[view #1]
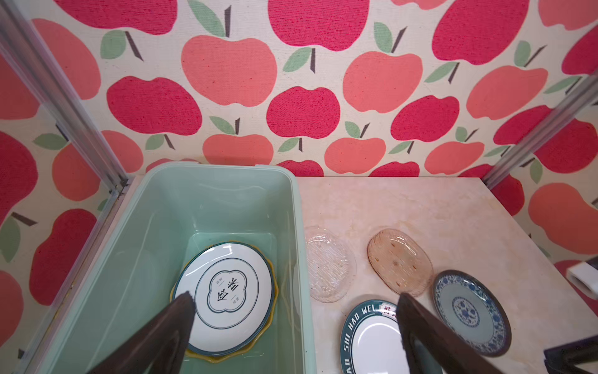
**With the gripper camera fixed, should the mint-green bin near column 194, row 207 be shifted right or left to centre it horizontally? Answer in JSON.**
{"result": "right"}

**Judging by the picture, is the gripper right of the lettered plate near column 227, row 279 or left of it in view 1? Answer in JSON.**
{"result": "right"}

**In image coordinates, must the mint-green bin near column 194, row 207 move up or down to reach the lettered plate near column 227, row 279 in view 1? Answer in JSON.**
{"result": "down"}

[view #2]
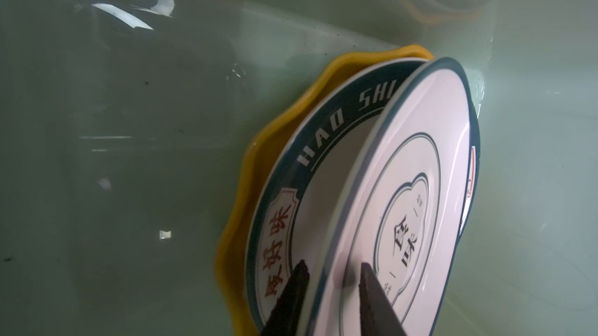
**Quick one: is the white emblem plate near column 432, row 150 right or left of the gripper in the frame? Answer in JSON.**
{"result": "right"}

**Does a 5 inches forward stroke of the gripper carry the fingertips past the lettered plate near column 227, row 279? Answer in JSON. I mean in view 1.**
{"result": false}

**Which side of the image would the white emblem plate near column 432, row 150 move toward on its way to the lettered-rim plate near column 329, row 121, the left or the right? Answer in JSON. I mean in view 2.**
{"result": "left"}

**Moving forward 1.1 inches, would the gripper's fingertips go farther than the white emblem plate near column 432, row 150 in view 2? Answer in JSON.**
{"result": false}

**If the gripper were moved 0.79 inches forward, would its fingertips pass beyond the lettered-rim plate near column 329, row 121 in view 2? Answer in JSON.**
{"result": false}

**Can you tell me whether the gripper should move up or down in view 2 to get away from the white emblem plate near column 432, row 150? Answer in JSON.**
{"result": "down"}

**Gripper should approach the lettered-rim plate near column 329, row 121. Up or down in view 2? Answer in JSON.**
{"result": "up"}

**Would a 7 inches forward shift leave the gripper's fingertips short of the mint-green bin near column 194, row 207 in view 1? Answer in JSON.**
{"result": true}

